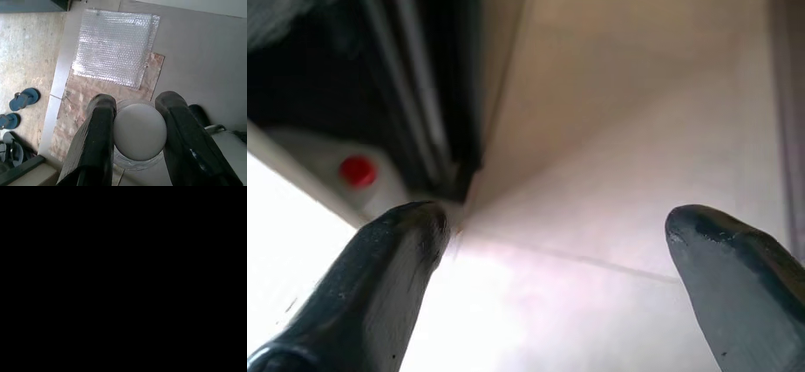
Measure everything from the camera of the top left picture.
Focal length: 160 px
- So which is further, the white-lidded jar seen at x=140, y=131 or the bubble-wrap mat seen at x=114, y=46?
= bubble-wrap mat
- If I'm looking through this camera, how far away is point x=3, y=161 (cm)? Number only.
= 87.6
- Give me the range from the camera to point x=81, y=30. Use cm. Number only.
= 71.0
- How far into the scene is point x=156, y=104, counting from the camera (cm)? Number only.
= 9.0
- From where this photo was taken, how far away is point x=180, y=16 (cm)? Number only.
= 58.8
